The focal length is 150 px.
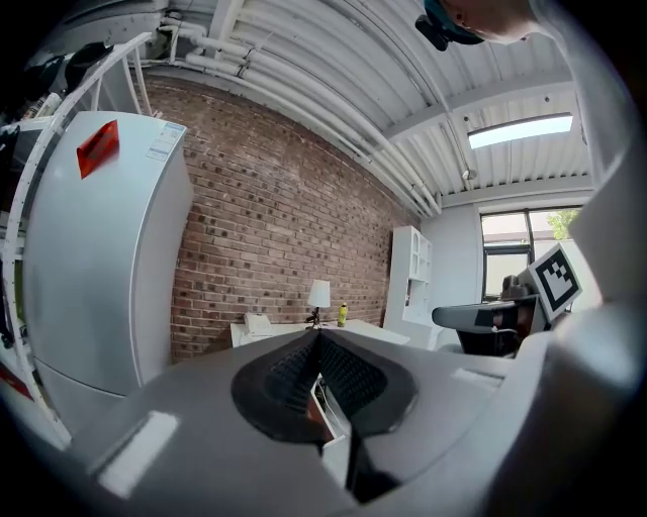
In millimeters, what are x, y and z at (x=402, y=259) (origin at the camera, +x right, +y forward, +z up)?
(1061, 1918, -11)

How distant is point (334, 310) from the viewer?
1.45m

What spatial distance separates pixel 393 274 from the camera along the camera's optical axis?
6.457 feet

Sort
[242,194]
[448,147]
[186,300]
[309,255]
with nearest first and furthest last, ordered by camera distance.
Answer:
1. [186,300]
2. [242,194]
3. [309,255]
4. [448,147]

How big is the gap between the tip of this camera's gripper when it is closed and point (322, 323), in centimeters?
131.5

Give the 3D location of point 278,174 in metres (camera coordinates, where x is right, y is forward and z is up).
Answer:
(-0.362, 1.112, 0.677)

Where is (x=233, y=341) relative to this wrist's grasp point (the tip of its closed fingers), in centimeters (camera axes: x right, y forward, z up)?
(-48.1, 56.3, -38.5)

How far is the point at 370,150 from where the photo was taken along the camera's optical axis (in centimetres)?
150.2

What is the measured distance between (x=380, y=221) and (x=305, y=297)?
4.788 ft

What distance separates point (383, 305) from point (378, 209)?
4.428 ft

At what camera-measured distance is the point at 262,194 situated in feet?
3.40

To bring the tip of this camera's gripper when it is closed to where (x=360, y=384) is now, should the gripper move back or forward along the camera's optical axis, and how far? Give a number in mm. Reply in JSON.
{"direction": "back", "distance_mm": 49}

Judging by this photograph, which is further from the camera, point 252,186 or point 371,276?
point 371,276

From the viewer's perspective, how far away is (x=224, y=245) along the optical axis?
888 mm

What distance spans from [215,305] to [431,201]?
10.801 ft

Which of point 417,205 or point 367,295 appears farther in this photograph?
point 417,205

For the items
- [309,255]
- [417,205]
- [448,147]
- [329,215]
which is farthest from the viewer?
[417,205]

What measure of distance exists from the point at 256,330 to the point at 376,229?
1761 mm

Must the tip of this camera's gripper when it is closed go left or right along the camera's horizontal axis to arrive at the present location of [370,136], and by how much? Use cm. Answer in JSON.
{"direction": "right", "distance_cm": 52.5}

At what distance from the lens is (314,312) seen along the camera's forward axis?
1.06 meters

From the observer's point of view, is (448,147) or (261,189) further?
(448,147)

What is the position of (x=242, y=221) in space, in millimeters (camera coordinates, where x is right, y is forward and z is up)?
(-553, 953, 249)

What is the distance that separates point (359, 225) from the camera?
1.71m

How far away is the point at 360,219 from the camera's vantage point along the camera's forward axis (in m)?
1.73

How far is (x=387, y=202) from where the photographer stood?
7.162ft

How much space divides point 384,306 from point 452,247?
2.06 meters

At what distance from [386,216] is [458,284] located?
80.52 inches
